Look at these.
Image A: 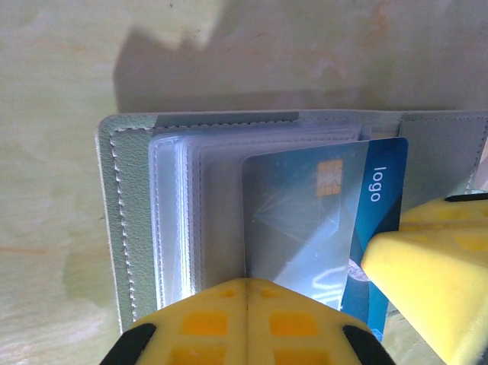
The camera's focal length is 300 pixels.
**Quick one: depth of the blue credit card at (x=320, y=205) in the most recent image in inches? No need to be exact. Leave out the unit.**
4

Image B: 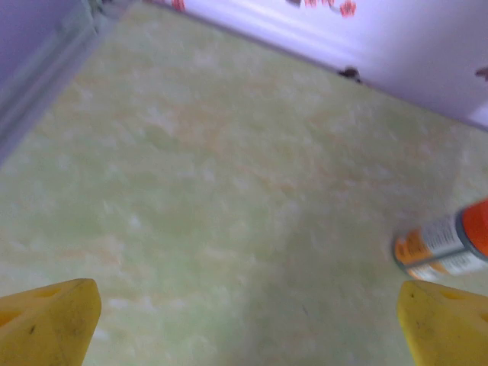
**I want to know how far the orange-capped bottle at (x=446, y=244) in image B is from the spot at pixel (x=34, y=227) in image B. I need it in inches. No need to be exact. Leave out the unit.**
14

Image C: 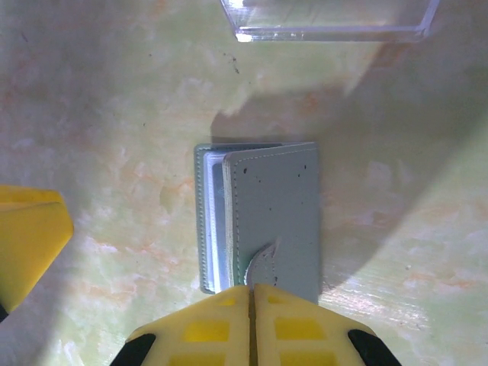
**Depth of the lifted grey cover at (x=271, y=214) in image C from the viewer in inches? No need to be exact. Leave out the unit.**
5

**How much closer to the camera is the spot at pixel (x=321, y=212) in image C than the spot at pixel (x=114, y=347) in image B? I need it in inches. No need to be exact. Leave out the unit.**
2

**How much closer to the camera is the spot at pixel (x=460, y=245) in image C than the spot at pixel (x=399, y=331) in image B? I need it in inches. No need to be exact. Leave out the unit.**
5

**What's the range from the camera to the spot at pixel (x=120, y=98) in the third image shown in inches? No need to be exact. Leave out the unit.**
9

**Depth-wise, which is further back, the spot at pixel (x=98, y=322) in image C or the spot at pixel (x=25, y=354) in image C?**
spot at pixel (x=25, y=354) in image C

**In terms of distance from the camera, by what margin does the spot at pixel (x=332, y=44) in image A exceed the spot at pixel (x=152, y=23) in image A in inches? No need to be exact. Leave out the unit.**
1

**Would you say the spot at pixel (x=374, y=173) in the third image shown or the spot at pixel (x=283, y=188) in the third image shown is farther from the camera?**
spot at pixel (x=374, y=173) in the third image shown

